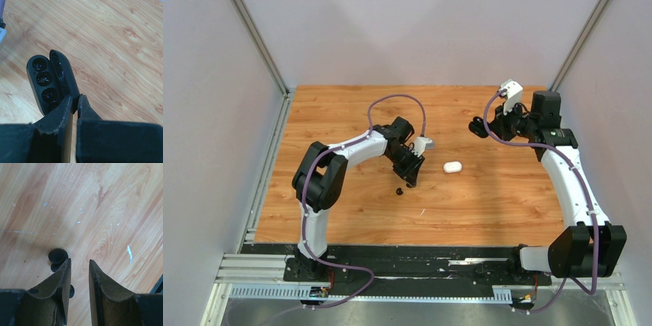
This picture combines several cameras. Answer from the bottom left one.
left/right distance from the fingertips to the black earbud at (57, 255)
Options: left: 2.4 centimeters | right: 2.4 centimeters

left: 2.4 centimeters

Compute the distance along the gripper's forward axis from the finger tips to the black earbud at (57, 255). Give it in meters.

0.011 meters

